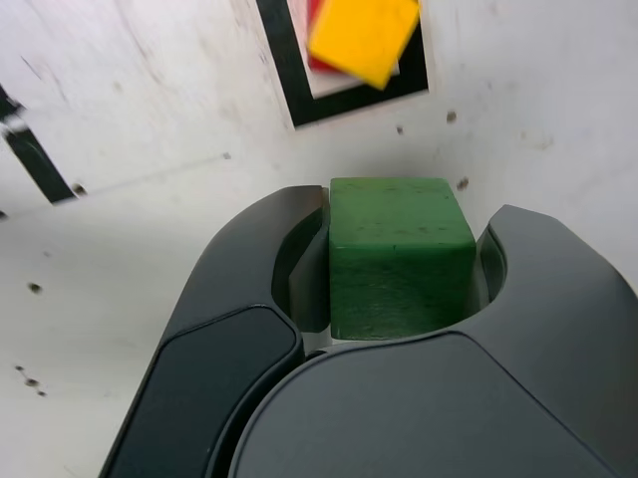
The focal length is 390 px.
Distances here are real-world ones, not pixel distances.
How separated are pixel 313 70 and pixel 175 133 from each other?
10.4cm

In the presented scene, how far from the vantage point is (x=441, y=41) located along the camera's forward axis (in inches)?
9.89

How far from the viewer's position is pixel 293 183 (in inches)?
11.58

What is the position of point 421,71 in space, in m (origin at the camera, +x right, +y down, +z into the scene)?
(0.070, -0.113, 0.260)

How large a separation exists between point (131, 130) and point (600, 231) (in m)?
0.39

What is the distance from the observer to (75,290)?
0.33 metres

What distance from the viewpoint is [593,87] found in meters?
0.27

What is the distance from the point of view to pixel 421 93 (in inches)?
10.51

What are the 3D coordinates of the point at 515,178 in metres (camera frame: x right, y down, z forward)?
(0.157, -0.048, 0.303)

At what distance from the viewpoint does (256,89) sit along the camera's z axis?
25.9 cm

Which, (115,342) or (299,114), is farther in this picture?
(115,342)

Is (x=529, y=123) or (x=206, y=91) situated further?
(x=529, y=123)

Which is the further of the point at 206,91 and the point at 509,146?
the point at 509,146

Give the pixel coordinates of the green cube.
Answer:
(400,256)

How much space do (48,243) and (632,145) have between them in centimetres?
46.1

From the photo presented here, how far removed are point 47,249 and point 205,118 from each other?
17.2 centimetres

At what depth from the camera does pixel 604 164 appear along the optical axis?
301 millimetres

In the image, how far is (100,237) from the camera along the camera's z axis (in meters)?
0.31
